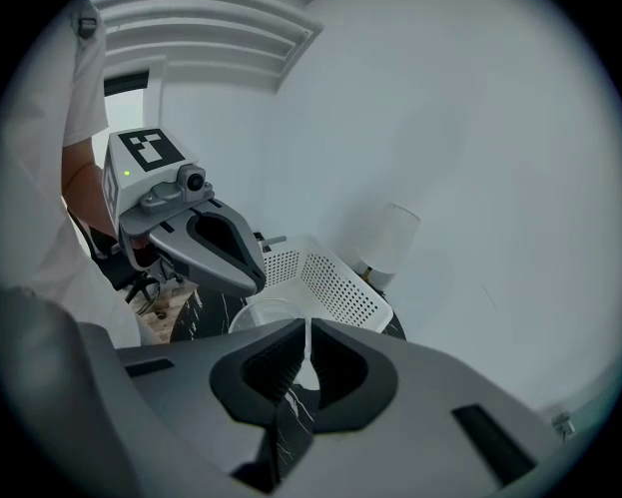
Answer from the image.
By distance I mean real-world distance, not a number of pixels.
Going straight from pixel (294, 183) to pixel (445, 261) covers 96.0 centimetres.
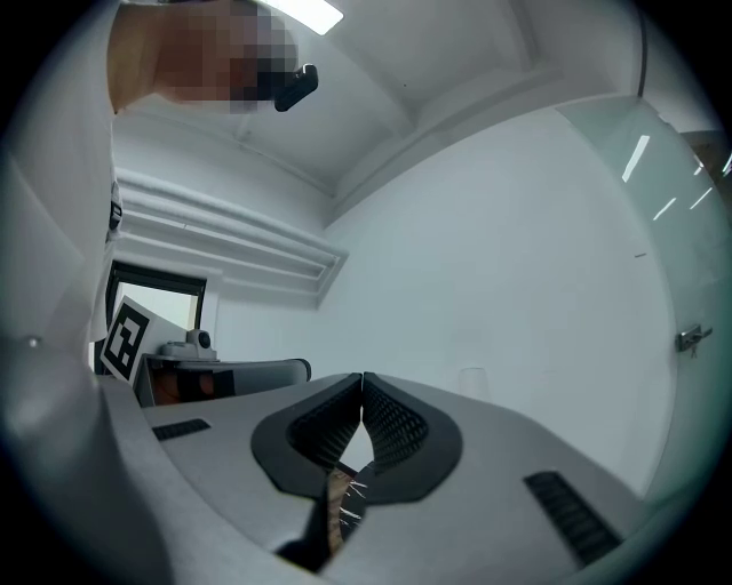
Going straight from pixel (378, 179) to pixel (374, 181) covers 4.8 centimetres.
